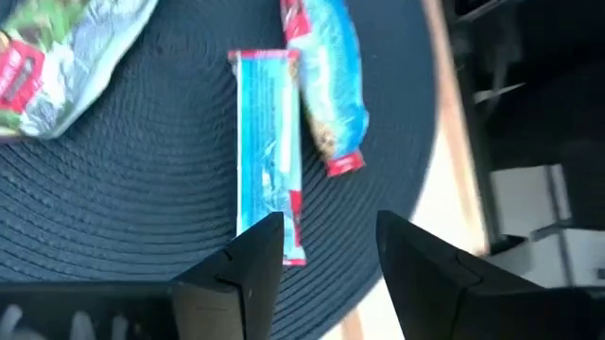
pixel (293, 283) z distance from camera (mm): 188
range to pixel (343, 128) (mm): 186
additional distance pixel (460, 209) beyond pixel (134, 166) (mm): 84
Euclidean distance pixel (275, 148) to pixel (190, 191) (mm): 54
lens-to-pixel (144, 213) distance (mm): 161
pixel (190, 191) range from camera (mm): 170
